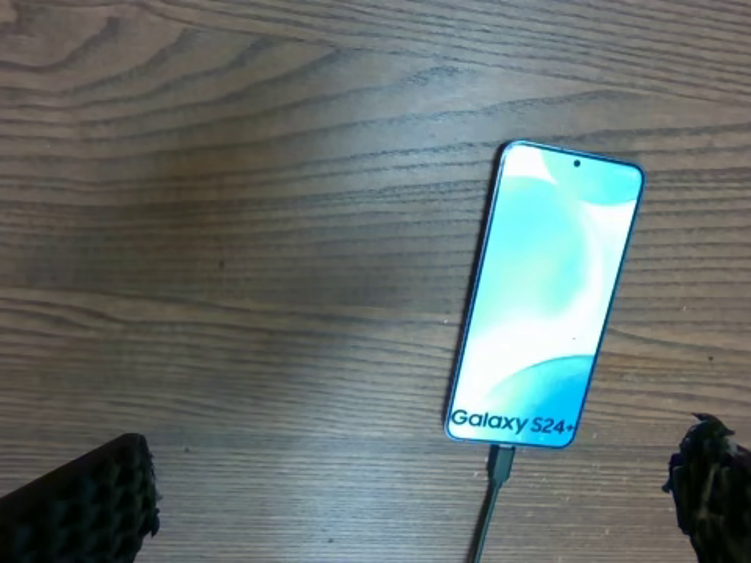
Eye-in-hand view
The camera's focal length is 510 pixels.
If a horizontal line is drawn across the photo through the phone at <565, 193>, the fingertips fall below it.
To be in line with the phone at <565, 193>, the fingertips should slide 8.0cm to the right.
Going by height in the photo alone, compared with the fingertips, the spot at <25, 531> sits lower.
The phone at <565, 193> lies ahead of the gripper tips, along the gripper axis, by 17.0cm.
